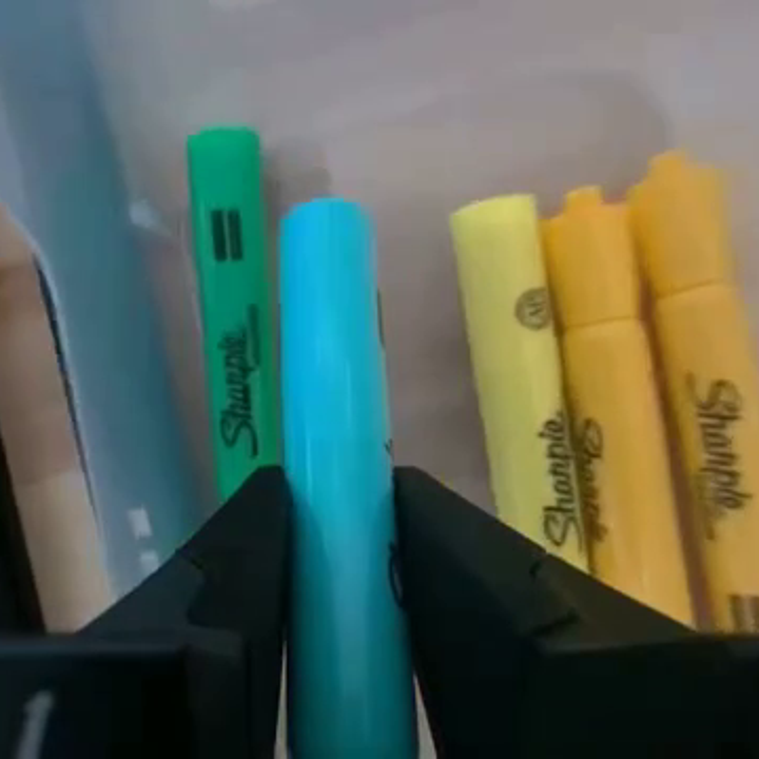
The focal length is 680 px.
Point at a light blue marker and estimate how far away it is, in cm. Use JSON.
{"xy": [353, 707], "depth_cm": 8.3}
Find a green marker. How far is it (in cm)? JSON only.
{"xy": [226, 213], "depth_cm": 15.4}
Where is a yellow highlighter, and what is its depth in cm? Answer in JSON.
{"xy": [713, 382], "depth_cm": 13.4}
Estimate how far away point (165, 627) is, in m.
0.060
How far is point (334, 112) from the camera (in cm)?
17.0
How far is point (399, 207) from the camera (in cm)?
16.7
